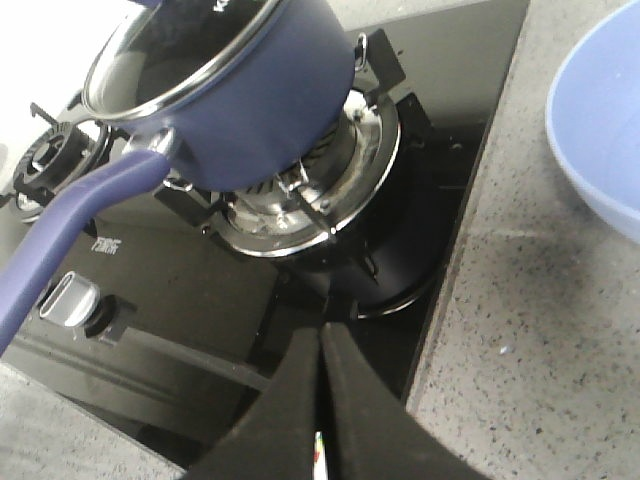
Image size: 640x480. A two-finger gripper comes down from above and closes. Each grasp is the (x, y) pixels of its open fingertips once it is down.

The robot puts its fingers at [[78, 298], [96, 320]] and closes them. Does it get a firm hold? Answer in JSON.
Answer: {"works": true}

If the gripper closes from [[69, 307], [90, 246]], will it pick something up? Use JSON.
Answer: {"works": false, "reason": "misses"}

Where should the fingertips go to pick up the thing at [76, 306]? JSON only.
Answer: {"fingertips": [[68, 337], [101, 279]]}

